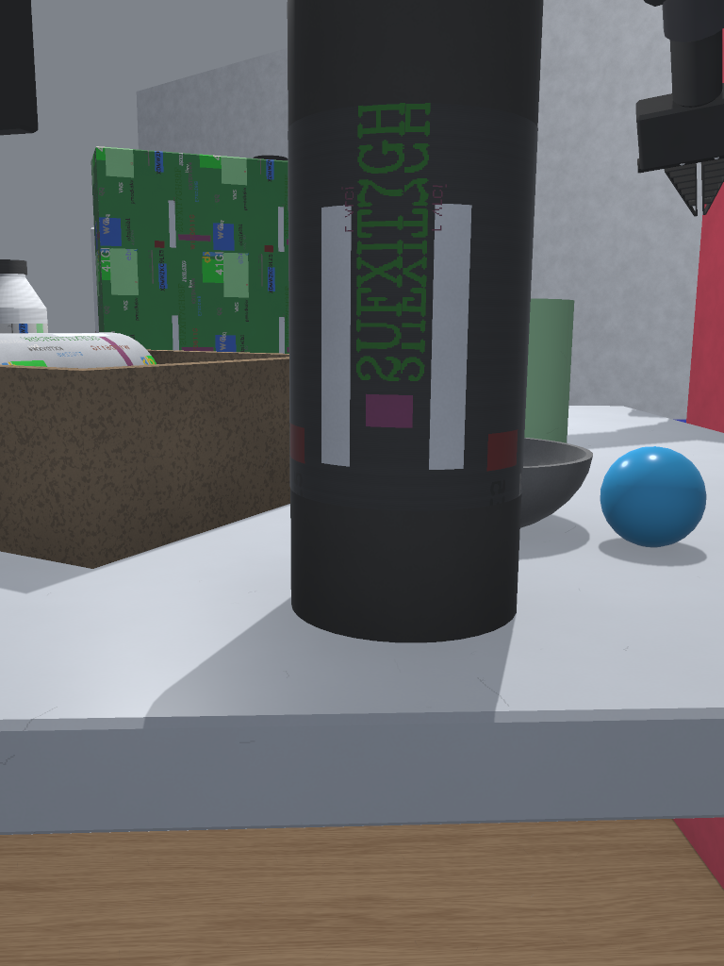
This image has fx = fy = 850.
how far is the point at (37, 529) from the ball seen at (653, 496) in real life
24.6 cm
The point at (560, 877) from the point at (517, 175), distance?
163.6 cm
Camera distance of the ball seen at (653, 496)?
34.2 cm
Say which is more distant from the camera: the point at (560, 877) or the point at (399, 8).
the point at (560, 877)
Find the distance between the point at (53, 417) and the camera.
32.2 cm
